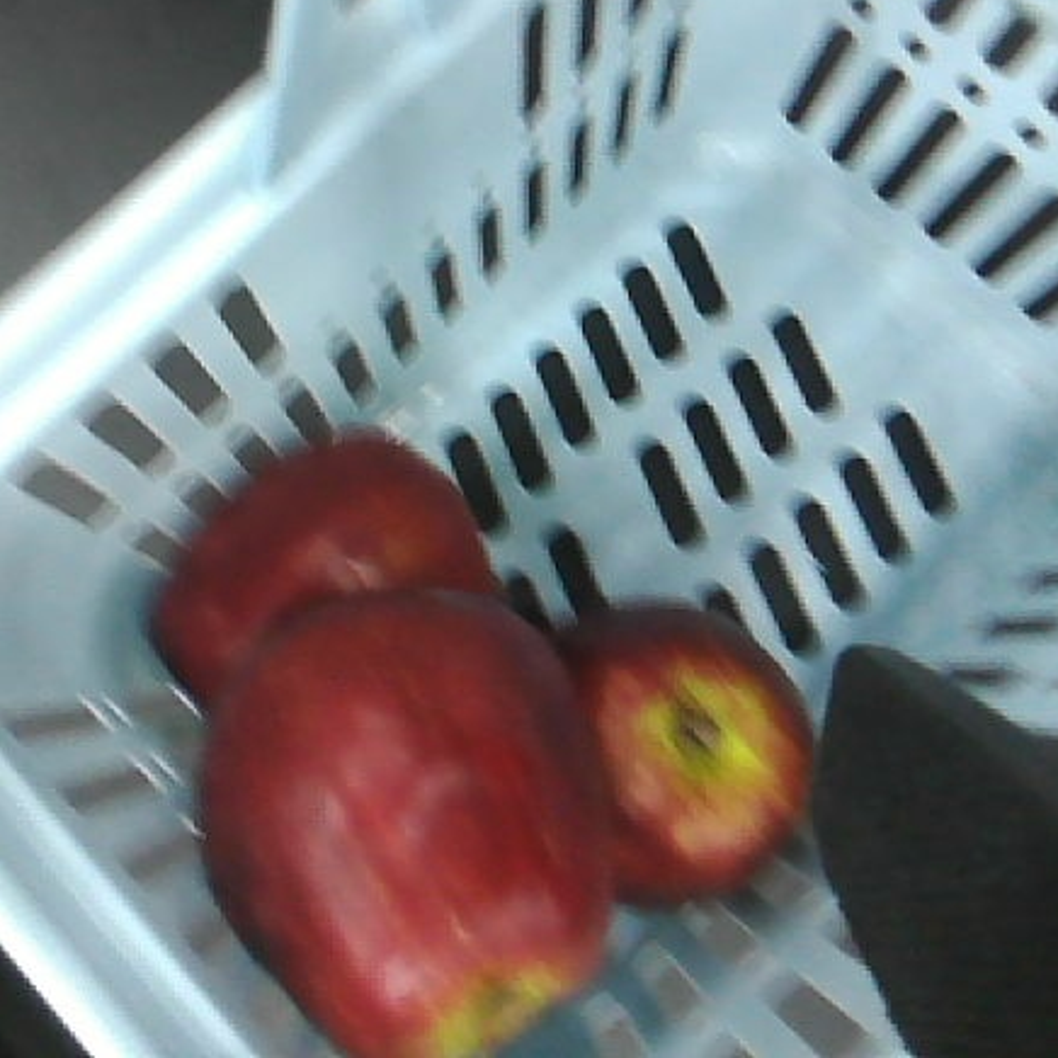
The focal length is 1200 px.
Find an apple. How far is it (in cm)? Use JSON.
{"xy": [404, 785], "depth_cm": 21.0}
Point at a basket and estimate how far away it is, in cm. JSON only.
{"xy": [717, 219], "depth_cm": 35.4}
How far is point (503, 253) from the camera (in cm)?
30.4
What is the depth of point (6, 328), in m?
0.203
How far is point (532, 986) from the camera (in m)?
0.204
